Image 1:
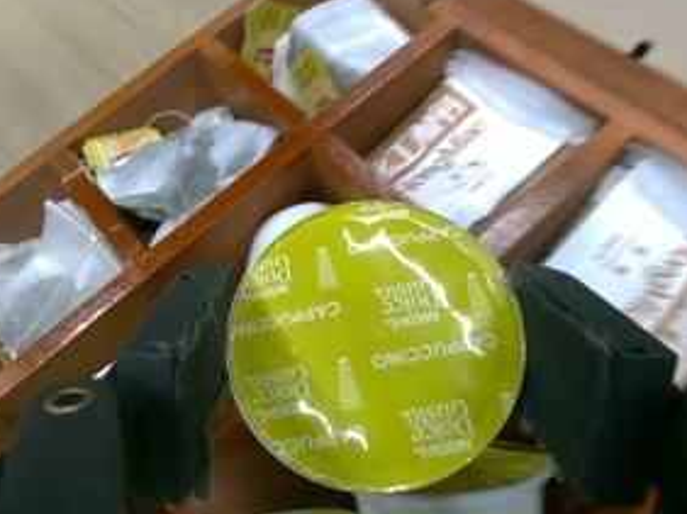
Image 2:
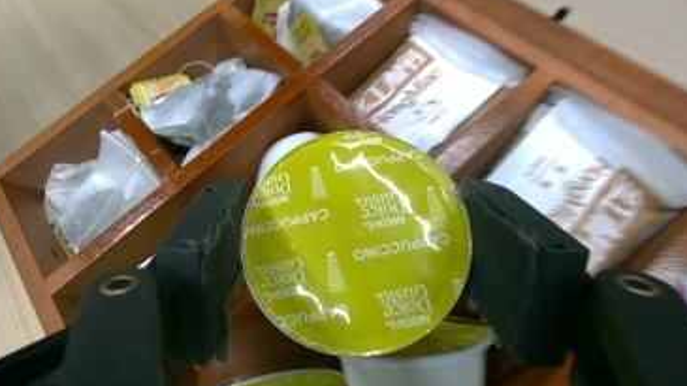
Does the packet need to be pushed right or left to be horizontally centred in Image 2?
Left

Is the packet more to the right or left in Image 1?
Right

